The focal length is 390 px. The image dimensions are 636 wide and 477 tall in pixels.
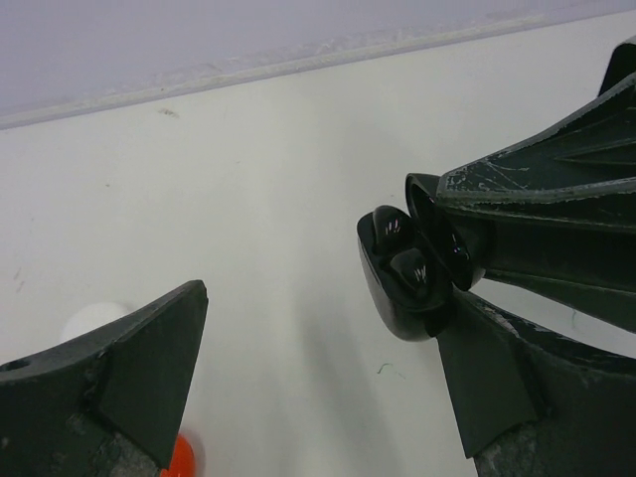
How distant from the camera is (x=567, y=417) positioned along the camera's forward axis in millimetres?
67

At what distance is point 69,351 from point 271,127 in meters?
0.371

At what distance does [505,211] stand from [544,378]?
1.83 inches

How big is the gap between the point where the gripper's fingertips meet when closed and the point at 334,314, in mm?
133

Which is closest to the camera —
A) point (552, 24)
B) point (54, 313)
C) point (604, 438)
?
point (604, 438)

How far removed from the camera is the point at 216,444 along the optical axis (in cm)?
22.9

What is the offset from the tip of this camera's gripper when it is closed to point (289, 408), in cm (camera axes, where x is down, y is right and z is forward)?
(8.7, -1.9, 8.9)

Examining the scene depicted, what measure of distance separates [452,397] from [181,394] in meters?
0.087

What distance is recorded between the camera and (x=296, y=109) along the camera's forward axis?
44.2 centimetres

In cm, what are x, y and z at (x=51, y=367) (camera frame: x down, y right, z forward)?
(2.4, -5.1, 7.2)

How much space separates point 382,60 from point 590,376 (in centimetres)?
50.1

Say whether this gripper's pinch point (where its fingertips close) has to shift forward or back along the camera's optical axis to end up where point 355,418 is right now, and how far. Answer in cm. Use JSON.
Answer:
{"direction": "forward", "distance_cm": 8.3}

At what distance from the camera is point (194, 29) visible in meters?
0.435

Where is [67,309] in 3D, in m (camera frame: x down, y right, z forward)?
(0.056, -0.199, 0.297)

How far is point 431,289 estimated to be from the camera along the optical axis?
0.111 meters

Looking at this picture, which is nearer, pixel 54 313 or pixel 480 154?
pixel 54 313

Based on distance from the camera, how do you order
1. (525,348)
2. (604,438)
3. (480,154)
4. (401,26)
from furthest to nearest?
(401,26), (480,154), (525,348), (604,438)

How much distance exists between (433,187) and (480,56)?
45.1 cm

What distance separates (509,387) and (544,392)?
0.048ft

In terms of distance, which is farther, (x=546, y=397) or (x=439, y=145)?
(x=439, y=145)

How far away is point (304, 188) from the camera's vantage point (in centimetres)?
36.1

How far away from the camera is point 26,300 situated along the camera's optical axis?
305 mm

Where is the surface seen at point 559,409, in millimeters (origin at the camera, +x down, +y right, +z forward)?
(31, 43, 69)

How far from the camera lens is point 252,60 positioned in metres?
0.475

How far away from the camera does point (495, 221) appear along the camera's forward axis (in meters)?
0.108

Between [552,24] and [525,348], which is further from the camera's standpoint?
[552,24]

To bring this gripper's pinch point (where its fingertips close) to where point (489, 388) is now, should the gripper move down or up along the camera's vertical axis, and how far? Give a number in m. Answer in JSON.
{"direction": "down", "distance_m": 0.019}
